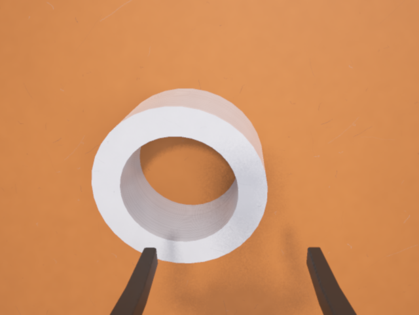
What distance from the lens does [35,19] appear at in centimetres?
23.6

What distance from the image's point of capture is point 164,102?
21.3cm

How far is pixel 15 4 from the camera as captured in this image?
234 mm

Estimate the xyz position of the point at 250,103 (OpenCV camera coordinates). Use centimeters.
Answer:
(2.9, -3.8, 24.7)

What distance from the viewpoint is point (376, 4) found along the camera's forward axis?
0.215 m

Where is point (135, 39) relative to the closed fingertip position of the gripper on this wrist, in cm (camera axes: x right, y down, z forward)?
(-6.1, -12.9, 5.8)

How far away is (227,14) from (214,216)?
0.138m

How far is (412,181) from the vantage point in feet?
0.852

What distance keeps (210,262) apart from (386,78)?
0.199 meters

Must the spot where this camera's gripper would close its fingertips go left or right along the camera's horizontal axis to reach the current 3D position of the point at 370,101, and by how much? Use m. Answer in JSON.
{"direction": "right", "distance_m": 0.100}

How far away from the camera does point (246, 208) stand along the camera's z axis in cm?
22.5

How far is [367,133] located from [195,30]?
140mm

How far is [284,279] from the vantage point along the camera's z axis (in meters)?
0.305

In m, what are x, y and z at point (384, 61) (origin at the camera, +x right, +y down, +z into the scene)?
(0.115, -0.063, 0.228)

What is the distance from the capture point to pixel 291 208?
0.277 metres

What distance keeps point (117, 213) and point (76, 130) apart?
0.076m

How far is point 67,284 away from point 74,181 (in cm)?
10.8

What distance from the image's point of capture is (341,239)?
0.285m

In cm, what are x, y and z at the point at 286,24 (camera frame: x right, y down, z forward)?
(5.0, -8.6, 22.4)

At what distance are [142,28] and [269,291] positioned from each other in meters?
0.240
